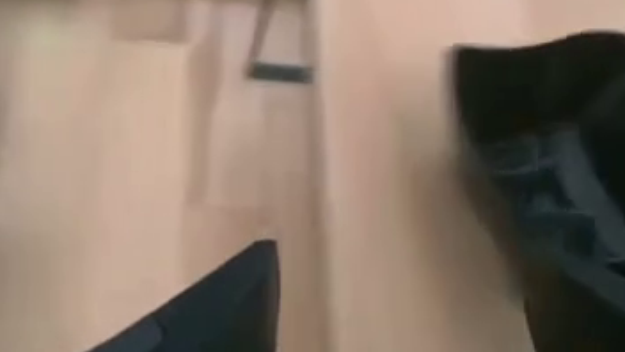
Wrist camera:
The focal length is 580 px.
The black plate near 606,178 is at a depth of 201 mm.
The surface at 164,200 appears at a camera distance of 321 mm.
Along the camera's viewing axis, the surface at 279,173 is 345 mm out.
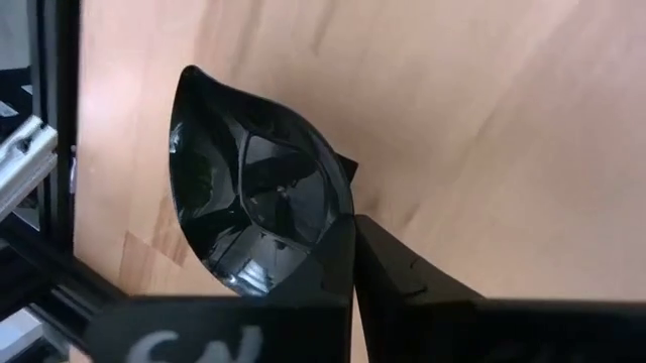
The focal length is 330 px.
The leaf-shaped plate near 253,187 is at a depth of 121 mm.
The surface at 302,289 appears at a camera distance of 61 mm.
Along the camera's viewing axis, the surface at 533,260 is 126 mm out.
